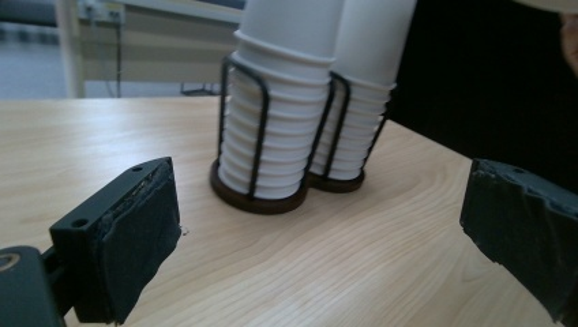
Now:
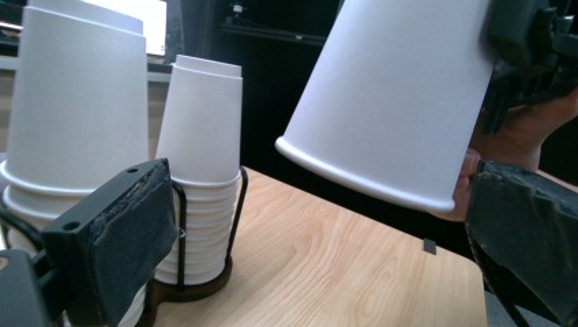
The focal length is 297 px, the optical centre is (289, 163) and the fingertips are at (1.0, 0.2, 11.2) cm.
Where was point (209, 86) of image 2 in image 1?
out of view
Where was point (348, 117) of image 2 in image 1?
out of view
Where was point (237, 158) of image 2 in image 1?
[395, 71]
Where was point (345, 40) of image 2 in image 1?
out of view
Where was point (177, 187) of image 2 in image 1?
[346, 82]
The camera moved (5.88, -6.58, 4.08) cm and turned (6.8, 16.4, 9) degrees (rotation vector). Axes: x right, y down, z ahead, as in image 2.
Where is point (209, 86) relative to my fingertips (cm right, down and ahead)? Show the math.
Same point in image 1: out of view, so can't triangulate
Estimated depth ≈ 25.4 cm
Right of the camera = (x − centre x) × depth / focal length = (209 − 289) × 25.4 / 297 = -6.8 cm
Down from the camera = (y − centre y) × depth / focal length = (86 − 163) × 25.4 / 297 = -6.6 cm
Offset = (right, down, depth) − fingertips = (-6.8, -6.6, 25.4) − (1.0, 0.2, 11.2) = (-7.8, -6.8, 14.2) cm
Would the fingertips close on that exact spot? no
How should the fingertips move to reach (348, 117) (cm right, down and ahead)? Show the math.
Same point in image 1: out of view, so can't triangulate
Estimated depth ≈ 12.0 cm
Right of the camera = (x − centre x) × depth / focal length = (348 − 289) × 12.0 / 297 = 2.4 cm
Down from the camera = (y − centre y) × depth / focal length = (117 − 163) × 12.0 / 297 = -1.9 cm
Offset = (right, down, depth) − fingertips = (2.4, -1.9, 12.0) − (1.0, 0.2, 11.2) = (1.4, -2.1, 0.8) cm
Would the fingertips close on that exact spot? maybe
